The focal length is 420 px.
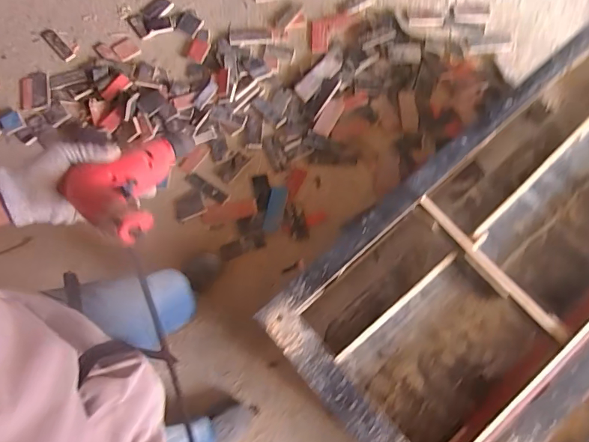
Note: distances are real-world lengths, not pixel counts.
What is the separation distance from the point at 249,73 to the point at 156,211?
0.696 metres

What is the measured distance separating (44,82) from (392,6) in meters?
1.565

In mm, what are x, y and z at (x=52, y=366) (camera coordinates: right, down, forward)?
(-199, 120, 344)

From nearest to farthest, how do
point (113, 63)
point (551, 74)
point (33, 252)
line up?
1. point (551, 74)
2. point (33, 252)
3. point (113, 63)

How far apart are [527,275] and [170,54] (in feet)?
5.396

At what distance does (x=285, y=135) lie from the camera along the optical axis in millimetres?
1731

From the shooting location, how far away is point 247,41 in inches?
73.01

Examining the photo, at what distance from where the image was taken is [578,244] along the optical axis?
4.365 ft

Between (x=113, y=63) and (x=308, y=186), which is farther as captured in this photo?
(x=113, y=63)

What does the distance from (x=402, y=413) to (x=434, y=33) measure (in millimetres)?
1593

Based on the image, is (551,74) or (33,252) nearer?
(551,74)

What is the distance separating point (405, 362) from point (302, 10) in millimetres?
1570

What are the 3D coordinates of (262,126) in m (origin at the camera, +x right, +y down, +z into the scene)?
(-0.132, -0.390, 1.739)

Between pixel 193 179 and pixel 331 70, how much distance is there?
2.452 ft

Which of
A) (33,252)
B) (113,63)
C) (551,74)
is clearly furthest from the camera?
(113,63)

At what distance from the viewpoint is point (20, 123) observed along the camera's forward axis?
175.0cm

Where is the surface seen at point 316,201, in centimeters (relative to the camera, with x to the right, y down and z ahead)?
(8.6, -7.7, 162.7)

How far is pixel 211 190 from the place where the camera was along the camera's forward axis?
1.674 meters

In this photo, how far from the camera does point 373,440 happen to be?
99.7 centimetres

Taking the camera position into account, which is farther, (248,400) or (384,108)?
(384,108)

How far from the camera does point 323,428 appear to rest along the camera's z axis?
1.382 meters

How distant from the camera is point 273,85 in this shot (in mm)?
1779

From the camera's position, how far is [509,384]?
110.5 cm
